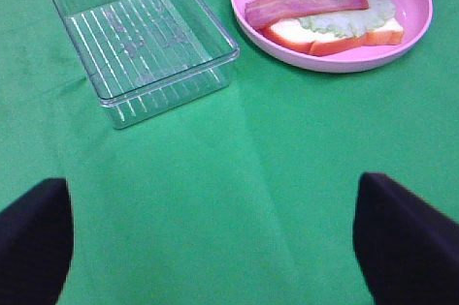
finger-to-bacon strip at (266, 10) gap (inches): 15.9
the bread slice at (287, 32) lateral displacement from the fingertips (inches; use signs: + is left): -3.2
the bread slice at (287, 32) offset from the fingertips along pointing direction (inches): 14.5
